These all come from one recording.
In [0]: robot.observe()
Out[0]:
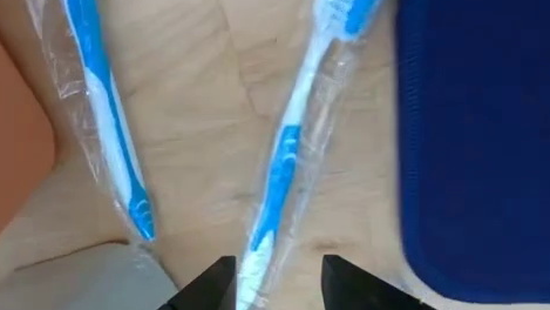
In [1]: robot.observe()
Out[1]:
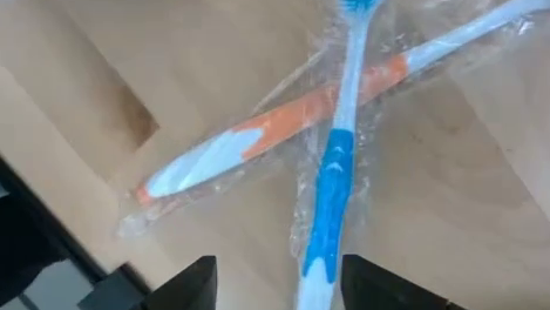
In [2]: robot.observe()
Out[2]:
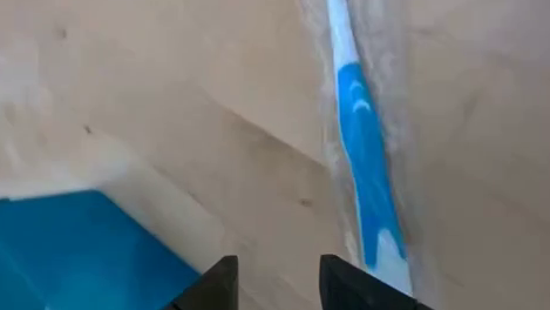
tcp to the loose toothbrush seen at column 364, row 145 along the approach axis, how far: Roughly 17 mm.
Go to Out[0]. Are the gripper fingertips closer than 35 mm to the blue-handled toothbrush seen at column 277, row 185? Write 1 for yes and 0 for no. 0
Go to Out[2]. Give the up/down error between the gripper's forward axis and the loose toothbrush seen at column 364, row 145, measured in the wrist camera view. Up: 33 mm.
